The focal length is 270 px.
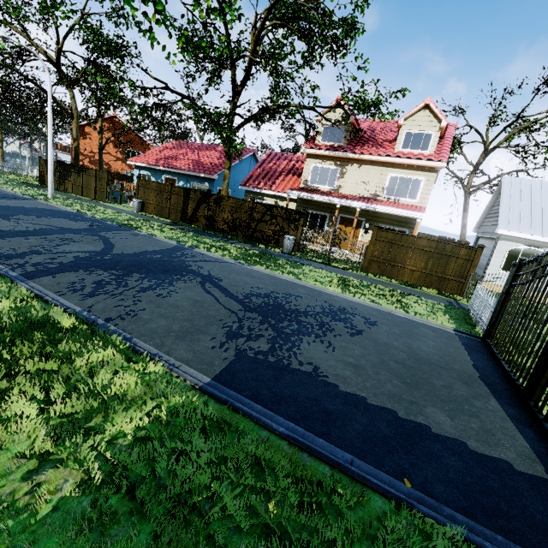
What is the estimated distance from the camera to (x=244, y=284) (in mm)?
9023

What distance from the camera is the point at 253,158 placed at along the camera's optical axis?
1069 inches

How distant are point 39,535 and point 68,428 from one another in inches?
40.6

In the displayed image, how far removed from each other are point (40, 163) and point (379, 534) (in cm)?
3515

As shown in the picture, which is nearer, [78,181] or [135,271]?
[135,271]

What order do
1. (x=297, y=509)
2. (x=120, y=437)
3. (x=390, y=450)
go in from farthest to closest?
(x=390, y=450) > (x=120, y=437) > (x=297, y=509)

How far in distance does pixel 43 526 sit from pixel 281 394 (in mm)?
2816

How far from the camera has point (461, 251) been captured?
12.2 m

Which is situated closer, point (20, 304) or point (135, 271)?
point (20, 304)

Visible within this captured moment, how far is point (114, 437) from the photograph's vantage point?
292 centimetres

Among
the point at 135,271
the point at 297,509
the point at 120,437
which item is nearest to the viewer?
the point at 297,509

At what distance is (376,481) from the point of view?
3.04 m

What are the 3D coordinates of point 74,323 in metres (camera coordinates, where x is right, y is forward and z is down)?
(-3.65, 5.00, 0.90)

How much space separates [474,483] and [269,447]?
2.52 meters

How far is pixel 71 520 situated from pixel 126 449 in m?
0.68

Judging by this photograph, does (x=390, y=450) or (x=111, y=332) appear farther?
(x=111, y=332)

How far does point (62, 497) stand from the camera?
7.51 feet

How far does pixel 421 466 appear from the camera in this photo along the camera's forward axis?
340 cm

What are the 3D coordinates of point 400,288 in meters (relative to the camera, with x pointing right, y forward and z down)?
(5.65, 12.27, 0.67)

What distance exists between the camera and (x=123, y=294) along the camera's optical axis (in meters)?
6.53

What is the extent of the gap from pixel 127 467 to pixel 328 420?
8.19 ft

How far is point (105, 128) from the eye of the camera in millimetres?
37531

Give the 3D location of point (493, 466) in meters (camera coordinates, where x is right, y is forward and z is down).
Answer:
(2.89, 3.60, 2.53)
